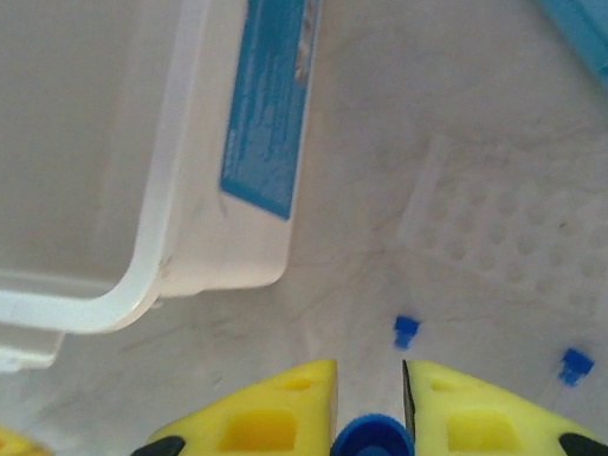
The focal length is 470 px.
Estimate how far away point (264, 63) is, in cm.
28.3
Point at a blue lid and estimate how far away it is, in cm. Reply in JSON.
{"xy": [372, 451], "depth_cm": 8.2}
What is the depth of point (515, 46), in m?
0.333
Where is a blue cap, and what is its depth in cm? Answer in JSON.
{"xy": [576, 363], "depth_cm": 27.3}
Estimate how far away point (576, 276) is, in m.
0.292
